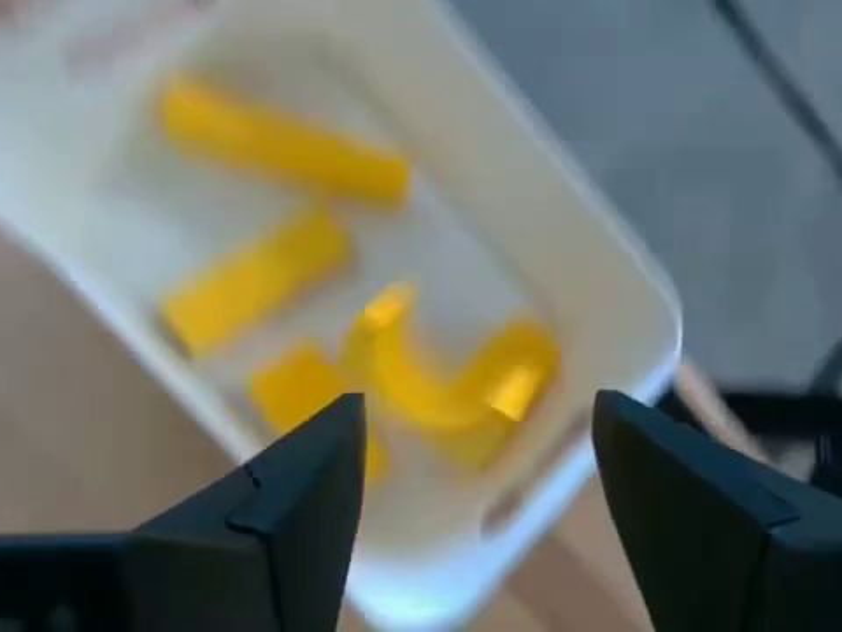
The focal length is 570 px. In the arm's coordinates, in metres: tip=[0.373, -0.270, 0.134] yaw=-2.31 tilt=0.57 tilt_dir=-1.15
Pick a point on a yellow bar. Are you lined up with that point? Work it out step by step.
Yellow bar: at (299, 385)
Going straight down, the gripper lands at: (380, 411)
Gap right in the picture ≈ -0.034 m
Gap up in the picture ≈ 0.010 m
Picture right, in the arm's axes = (cos(yaw), sin(yaw)) = (cos(-2.31), sin(-2.31)) = (-0.674, -0.739)
Picture up, in the arm's axes = (-sin(yaw), cos(yaw)) = (0.739, -0.674)
Move = gap right × picture right + gap up × picture up = -0.034 × (-0.674, -0.739) + 0.010 × (0.739, -0.674) = (0.030, 0.018) m
Target = tip + move = (0.373, -0.270) + (0.030, 0.018) = (0.403, -0.252) m
Distance to move = √(0.030² + 0.018²) = 0.035 m
Lined up (within 0.02 m)? 0.035 ≥ 0.02, so no
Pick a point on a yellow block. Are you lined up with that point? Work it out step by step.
Yellow block: at (223, 129)
Going straight down, the gripper lands at: (380, 411)
Gap right in the picture ≈ -0.065 m
Gap up in the picture ≈ 0.104 m
Picture right, in the arm's axes = (cos(yaw), sin(yaw)) = (cos(-2.31), sin(-2.31)) = (-0.674, -0.739)
Picture up, in the arm's axes = (-sin(yaw), cos(yaw)) = (0.739, -0.674)
Move = gap right × picture right + gap up × picture up = -0.065 × (-0.674, -0.739) + 0.104 × (0.739, -0.674) = (0.121, -0.022) m
Target = tip + move = (0.373, -0.270) + (0.121, -0.022) = (0.494, -0.292) m
Distance to move = √(0.121² + (-0.022)²) = 0.123 m
Lined up (within 0.02 m)? 0.123 ≥ 0.02, so no
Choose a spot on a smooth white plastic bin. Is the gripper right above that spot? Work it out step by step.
Smooth white plastic bin: at (509, 239)
Going straight down, the gripper lands at: (380, 411)
Gap right in the picture ≈ 0.054 m
Gap up in the picture ≈ 0.073 m
Picture right, in the arm's axes = (cos(yaw), sin(yaw)) = (cos(-2.31), sin(-2.31)) = (-0.674, -0.739)
Picture up, in the arm's axes = (-sin(yaw), cos(yaw)) = (0.739, -0.674)
Move = gap right × picture right + gap up × picture up = 0.054 × (-0.674, -0.739) + 0.073 × (0.739, -0.674) = (0.018, -0.089) m
Target = tip + move = (0.373, -0.270) + (0.018, -0.089) = (0.391, -0.359) m
Distance to move = √(0.018² + (-0.089)²) = 0.091 m
Lined up (within 0.02 m)? 0.091 ≥ 0.02, so no
